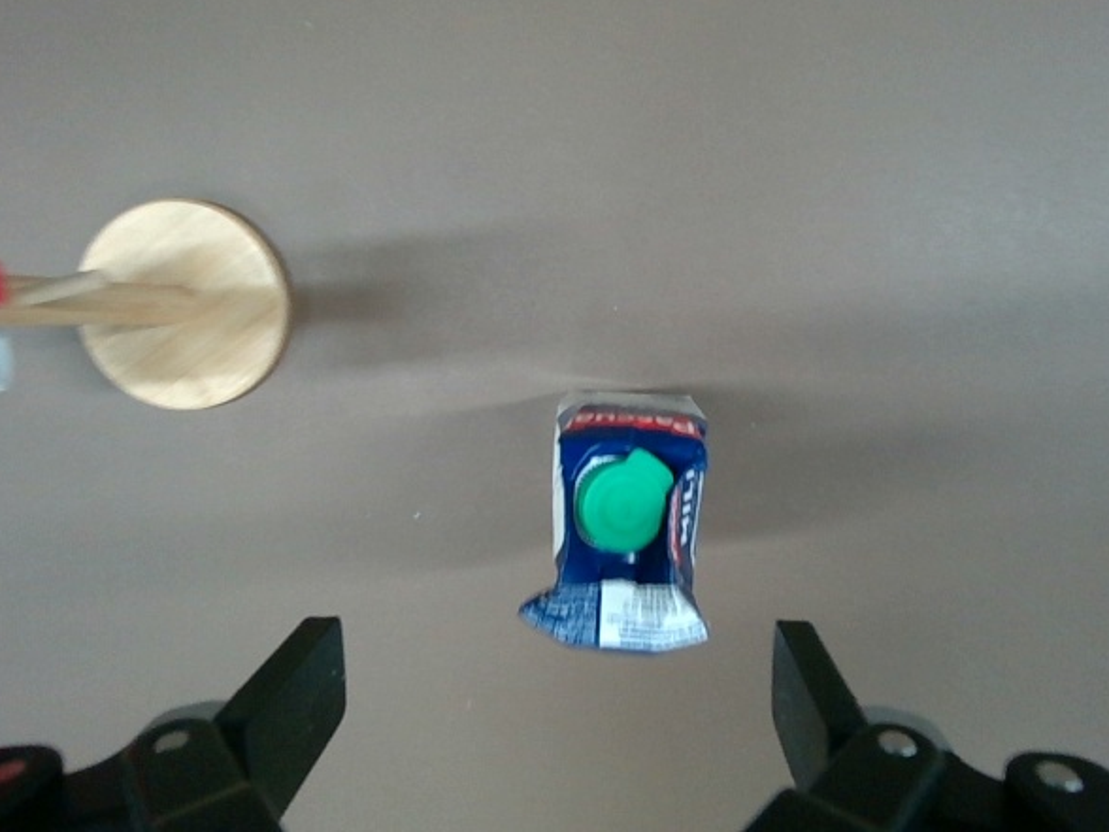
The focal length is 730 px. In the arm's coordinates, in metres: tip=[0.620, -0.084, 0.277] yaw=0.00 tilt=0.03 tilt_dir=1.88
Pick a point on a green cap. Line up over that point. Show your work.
Green cap: at (621, 493)
Spot straight below the gripper: (577, 548)
Offset right in the picture ≈ 0.016 m
Offset up in the picture ≈ 0.020 m
Picture right, in the arm's axes = (cos(yaw), sin(yaw)) = (cos(0.00), sin(0.00)) = (1.000, 0.000)
Picture up, in the arm's axes = (-sin(yaw), cos(yaw)) = (0.000, 1.000)
Move = offset right × picture right + offset up × picture up = 0.016 × (1.000, 0.000) + 0.020 × (0.000, 1.000) = (0.016, 0.020) m
New position = tip + move = (0.620, -0.084) + (0.016, 0.020) = (0.636, -0.064) m
Length of the move = √(0.016² + 0.020²) = 0.026 m
Already lined up (within 0.02 m)? 0.026 ≥ 0.02, so no
